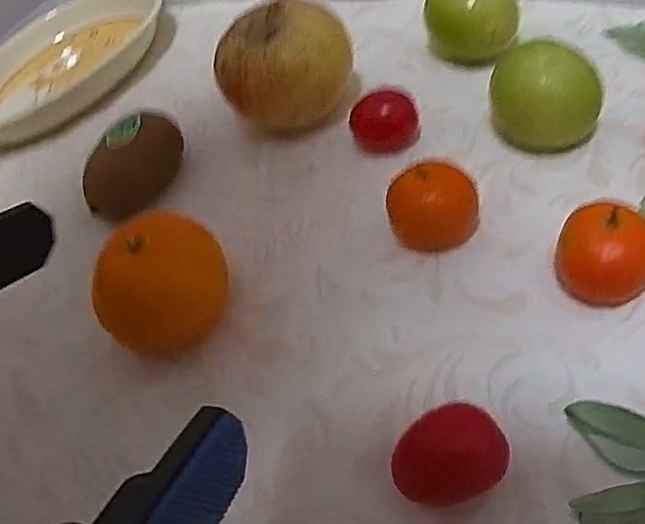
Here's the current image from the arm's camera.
- Is the red fruit @ 449,451 farther from the camera than pixel 348,246?
- No
- how far behind pixel 548,218, depth-wise, is pixel 482,113 (mm)? Tell me briefly.
- 53 millimetres behind.
- Depth-wise, which is further back, pixel 592,380 or pixel 343,230? Tell me briefly.
- Farther: pixel 343,230
- Depth reading at pixel 129,459 (mm)? Answer in a sentence.
- That's 205 millimetres.
